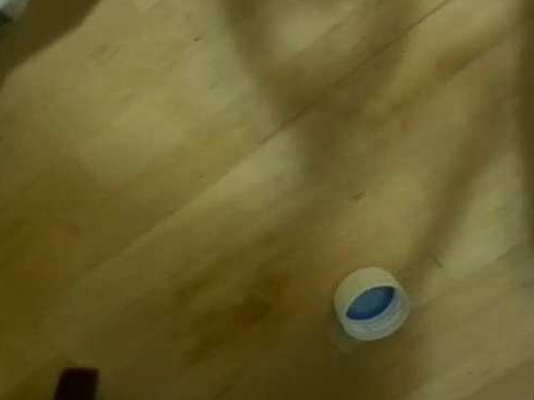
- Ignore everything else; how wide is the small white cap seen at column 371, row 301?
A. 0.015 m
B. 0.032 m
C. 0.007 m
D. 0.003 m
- B
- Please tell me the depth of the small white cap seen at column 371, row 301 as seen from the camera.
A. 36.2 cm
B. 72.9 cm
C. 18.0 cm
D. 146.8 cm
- A
